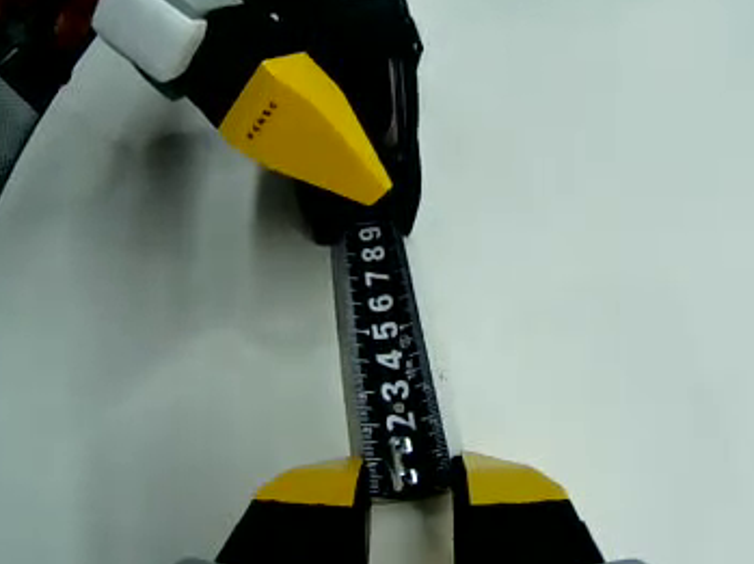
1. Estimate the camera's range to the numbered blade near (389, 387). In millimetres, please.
126 mm
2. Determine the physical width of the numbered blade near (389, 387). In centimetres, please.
2.4 cm
